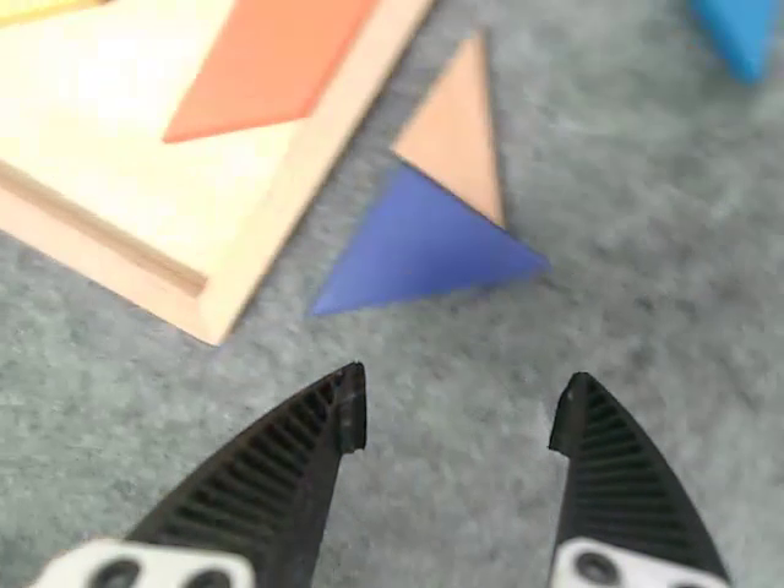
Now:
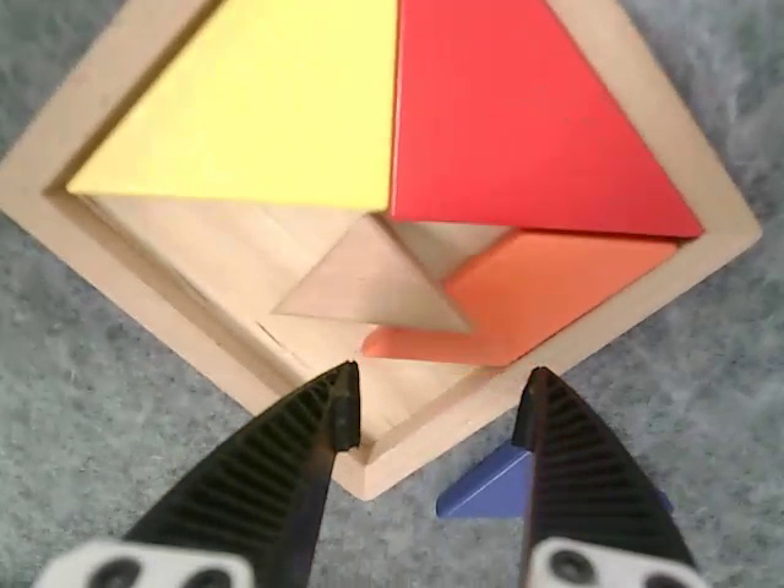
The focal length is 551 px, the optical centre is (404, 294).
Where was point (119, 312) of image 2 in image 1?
out of view
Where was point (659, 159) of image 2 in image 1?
out of view
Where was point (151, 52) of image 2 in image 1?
out of view
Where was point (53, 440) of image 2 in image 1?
out of view
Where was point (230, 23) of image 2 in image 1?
out of view
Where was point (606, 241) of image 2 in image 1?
out of view
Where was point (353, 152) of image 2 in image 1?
out of view
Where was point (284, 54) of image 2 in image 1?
out of view
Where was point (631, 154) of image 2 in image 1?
out of view
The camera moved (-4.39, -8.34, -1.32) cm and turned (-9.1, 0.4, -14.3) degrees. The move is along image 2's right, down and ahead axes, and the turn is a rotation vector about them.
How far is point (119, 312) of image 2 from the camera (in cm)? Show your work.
Same point in image 1: out of view, so can't triangulate
Depth ≈ 14.1 cm
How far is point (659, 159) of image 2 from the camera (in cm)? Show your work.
Same point in image 1: out of view, so can't triangulate
Depth ≈ 11.5 cm
